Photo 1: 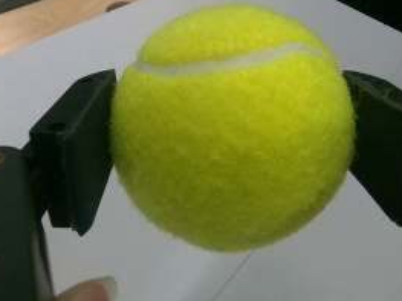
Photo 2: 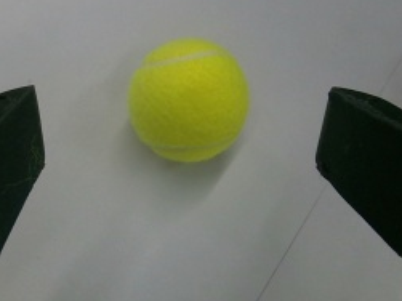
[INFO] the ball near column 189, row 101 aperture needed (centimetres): 6
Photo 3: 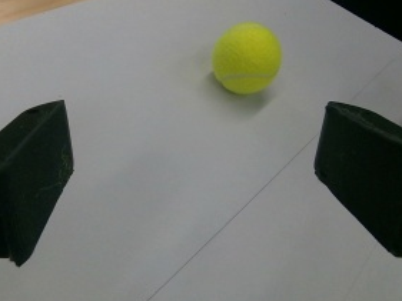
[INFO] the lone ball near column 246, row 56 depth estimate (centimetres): 28
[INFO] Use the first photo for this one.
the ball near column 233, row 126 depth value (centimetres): 7
